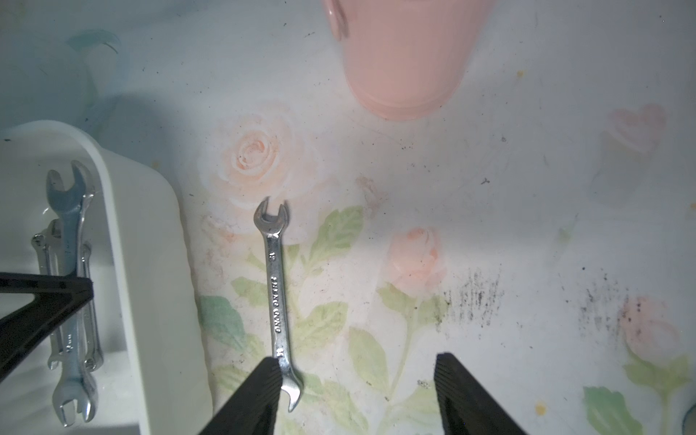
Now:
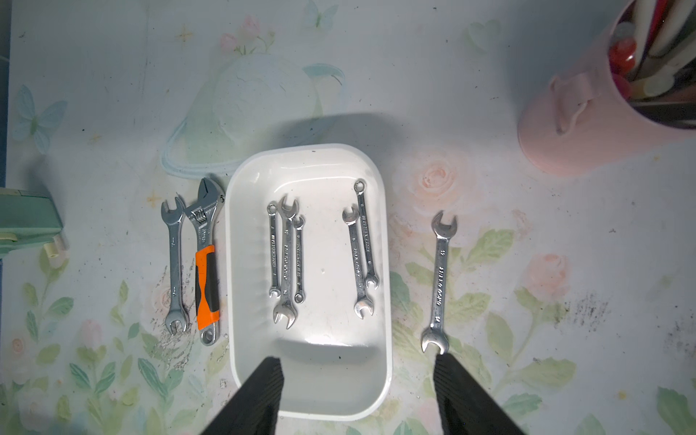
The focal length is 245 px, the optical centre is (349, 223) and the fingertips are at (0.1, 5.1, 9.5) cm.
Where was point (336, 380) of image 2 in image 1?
out of view
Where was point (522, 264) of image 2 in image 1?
[381, 250]
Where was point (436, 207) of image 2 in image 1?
[260, 194]
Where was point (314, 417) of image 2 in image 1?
out of view
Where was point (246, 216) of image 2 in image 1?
out of view
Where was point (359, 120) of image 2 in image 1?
[145, 95]
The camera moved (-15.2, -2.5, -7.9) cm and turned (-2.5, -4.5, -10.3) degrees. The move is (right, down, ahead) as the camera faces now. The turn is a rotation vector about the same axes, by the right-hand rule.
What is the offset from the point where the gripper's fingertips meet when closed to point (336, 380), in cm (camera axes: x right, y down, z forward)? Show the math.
Match in image 1: out of view, so can't triangulate
Estimated depth ≈ 28.1 cm
Right of the camera ≈ -1.5 cm
Down from the camera ≈ 16.8 cm
Offset = (right, down, depth) - fingertips = (-1.5, 16.8, 28.1) - (0.1, 5.1, 9.5) = (-1.6, 11.7, 18.6) cm
Would closing now pinch that exact spot? no
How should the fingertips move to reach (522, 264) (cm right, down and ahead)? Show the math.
Match in image 1: (381, 250)
Lens distortion: small
With the camera's turn undone = (381, 250) rotated by (2.5, 4.5, 10.3) degrees = (396, 247)
Disparity in x = 396 - 522 = -126 px
Pixels from centre = 396 - 349 = 47 px
Depth = (focal length · move right - pixels from centre · move ahead) / disparity = (245 · (-15.2) - 47 · (-7.9)) / (-126) = (-3724 - (-371.3)) / (-126) = -3352.7 / (-126) = 26.6 cm
Right of the camera ≈ 18.8 cm
Down from the camera ≈ 4.2 cm
Offset = (right, down, depth) - fingertips = (18.8, 4.2, 26.6) - (0.1, 5.1, 9.5) = (18.7, -0.9, 17.1) cm
Would closing now pinch that exact spot? no
